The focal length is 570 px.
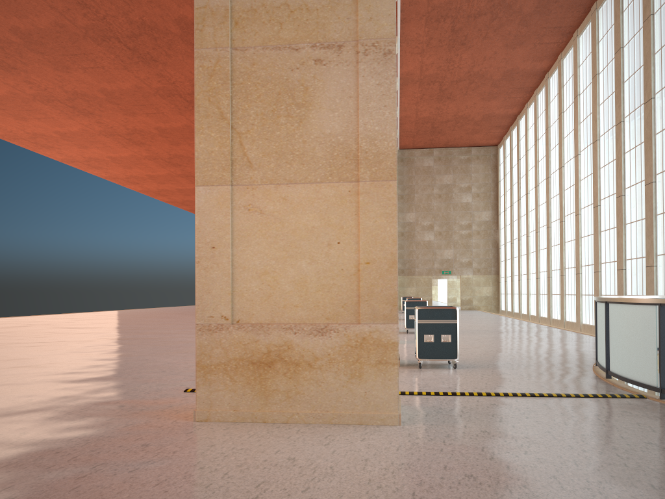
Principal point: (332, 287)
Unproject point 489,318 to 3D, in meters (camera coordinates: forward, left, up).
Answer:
(42.27, -11.54, -2.27)

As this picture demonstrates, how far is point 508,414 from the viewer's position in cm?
895

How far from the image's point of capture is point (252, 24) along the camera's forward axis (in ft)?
28.2

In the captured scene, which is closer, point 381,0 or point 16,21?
point 381,0

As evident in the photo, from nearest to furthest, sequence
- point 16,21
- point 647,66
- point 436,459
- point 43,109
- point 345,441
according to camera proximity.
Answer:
point 436,459 → point 345,441 → point 647,66 → point 16,21 → point 43,109

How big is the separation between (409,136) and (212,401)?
51749mm

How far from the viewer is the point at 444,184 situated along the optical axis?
6143cm

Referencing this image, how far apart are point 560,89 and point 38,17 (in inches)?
1246

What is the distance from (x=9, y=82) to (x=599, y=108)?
39551 millimetres

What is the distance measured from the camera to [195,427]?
323 inches

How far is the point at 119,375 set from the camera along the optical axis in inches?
534

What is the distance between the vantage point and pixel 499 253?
198ft

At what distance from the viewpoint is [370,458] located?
6609 millimetres

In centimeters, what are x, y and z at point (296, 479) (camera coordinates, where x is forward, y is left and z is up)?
(588, 37, -196)

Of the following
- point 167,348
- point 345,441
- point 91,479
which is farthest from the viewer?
point 167,348

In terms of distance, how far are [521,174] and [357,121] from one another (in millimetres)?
44949

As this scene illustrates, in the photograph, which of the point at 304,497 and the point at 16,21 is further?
the point at 16,21

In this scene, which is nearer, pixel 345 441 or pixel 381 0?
pixel 345 441

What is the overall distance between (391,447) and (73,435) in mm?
4294

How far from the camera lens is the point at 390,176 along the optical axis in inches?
327

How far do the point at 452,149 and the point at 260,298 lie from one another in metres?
56.3

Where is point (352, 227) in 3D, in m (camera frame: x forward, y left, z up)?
(8.39, -0.30, 0.88)

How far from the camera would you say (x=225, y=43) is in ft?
28.2
